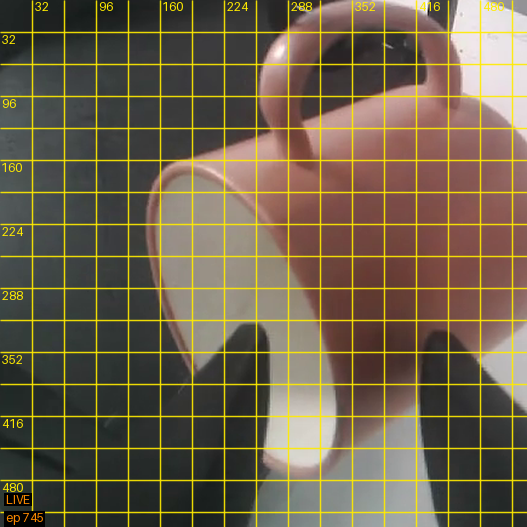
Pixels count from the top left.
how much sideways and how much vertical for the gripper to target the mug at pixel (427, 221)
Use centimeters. Right 1.8cm, up 2.5cm
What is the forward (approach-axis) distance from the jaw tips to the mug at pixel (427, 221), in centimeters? 2.3cm
